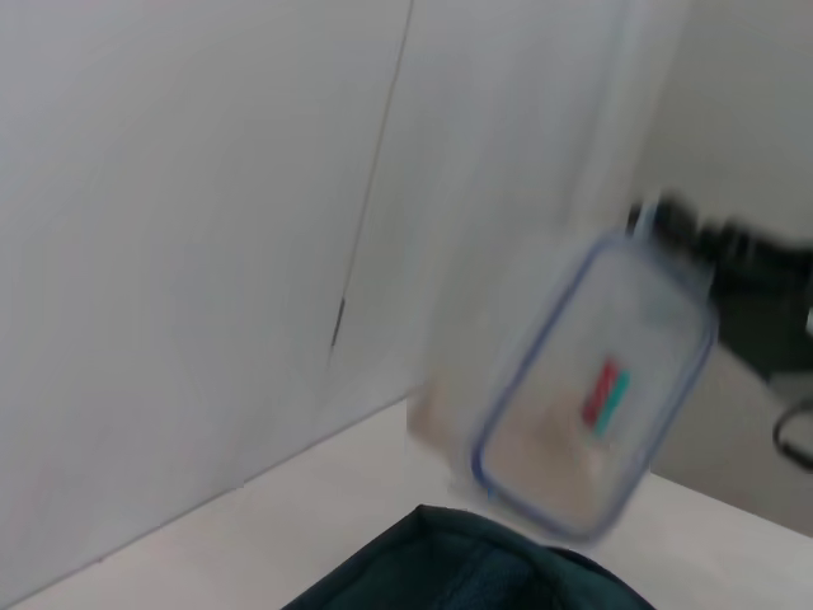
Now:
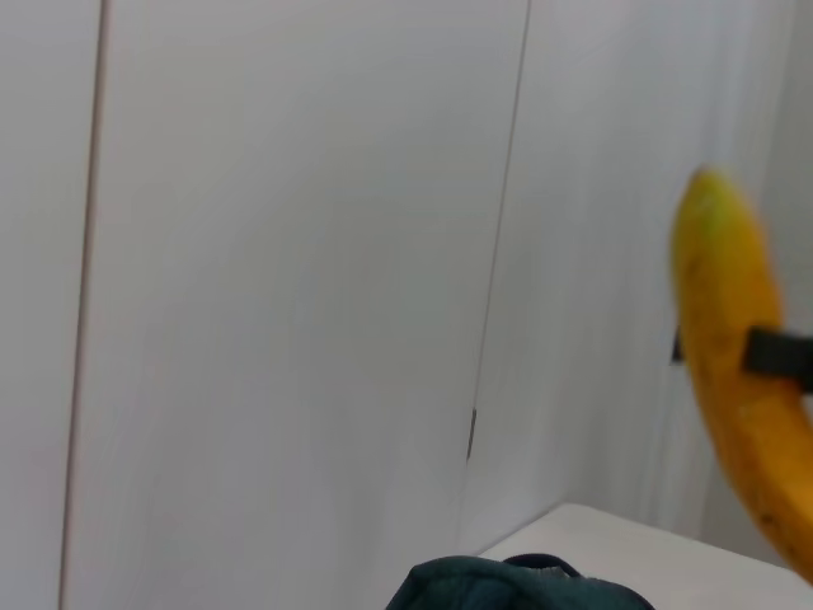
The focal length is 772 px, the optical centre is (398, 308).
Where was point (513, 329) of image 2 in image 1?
[393, 218]
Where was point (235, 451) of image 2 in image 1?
[67, 333]
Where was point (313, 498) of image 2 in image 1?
[158, 382]
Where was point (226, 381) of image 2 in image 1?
[57, 258]
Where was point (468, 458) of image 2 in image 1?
[333, 344]
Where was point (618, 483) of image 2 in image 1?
[481, 369]
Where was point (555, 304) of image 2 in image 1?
[439, 194]
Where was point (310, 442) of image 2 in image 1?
[157, 326]
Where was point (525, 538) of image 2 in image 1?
[384, 420]
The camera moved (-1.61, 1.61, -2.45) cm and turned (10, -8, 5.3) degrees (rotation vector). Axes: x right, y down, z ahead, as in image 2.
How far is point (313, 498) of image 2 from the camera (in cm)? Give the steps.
In image 1: (158, 382)
Lens distortion: small
With the camera's turn undone = (158, 382) rotated by (-10, 8, -5.3) degrees = (280, 534)
Parallax in y = 534 - 498 = 36 px
Pixels from centre = 534 - 308 = 226 px
Depth = (focal length * move down - pixels from centre * move ahead) / parallax = (772 * 1.61 - 226 * (-2.45)) / 36 = (1242.92 - (-553.7)) / 36 = 1796.62 / 36 = 49.9 cm
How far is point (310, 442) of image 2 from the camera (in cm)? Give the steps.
In image 1: (157, 326)
Lens distortion: small
With the camera's turn undone = (157, 326) rotated by (-10, 8, -5.3) degrees = (276, 477)
Parallax in y = 477 - 442 = 35 px
Pixels from centre = 477 - 308 = 169 px
Depth = (focal length * move down - pixels from centre * move ahead) / parallax = (772 * 1.61 - 169 * (-2.45)) / 35 = (1242.92 - (-414.05)) / 35 = 1656.97 / 35 = 47.3 cm
